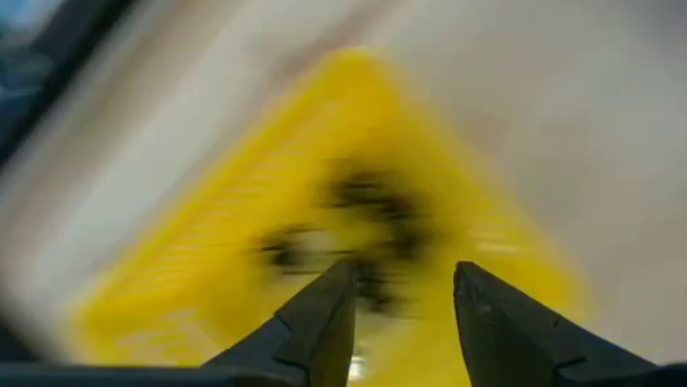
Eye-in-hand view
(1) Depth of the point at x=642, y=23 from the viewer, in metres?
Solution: 0.170
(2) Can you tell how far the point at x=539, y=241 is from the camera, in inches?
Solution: 7.1
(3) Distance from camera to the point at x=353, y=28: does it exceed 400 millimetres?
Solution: no
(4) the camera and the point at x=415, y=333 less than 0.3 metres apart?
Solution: yes
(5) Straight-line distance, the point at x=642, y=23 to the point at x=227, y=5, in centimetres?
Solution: 18.4
